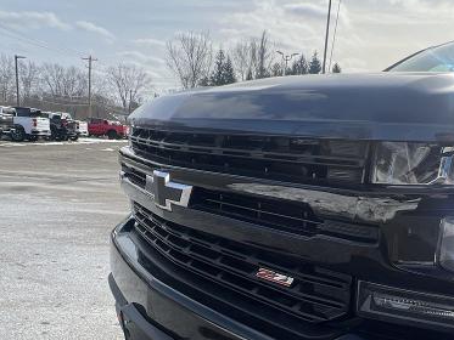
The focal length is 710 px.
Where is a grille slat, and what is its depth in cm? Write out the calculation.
Pixel: (257, 154)
Endpoints: (133, 145), (364, 164)
Apparent size = sqrt((364 - 133)^2 + (164 - 145)^2) = 232 px
Physical size ≈ 76.6 cm
Depth = focal length * physical size / apparent size = 710 * 76.6 / 232 = 234.4 cm
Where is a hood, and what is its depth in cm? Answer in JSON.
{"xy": [393, 109], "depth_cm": 210.9}
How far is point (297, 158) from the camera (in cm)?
224.4
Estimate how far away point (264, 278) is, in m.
2.388
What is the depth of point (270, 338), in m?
2.263
